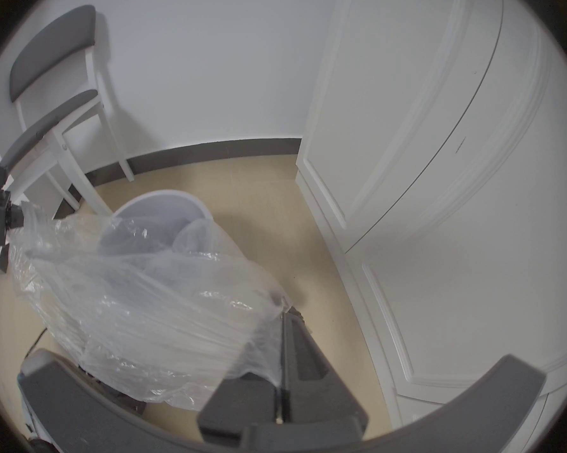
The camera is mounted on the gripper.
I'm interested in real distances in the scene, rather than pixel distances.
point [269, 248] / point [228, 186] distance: 31.1 cm
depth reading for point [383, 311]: 29.9 cm
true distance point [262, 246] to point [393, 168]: 39.7 cm
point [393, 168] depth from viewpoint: 23.9 cm
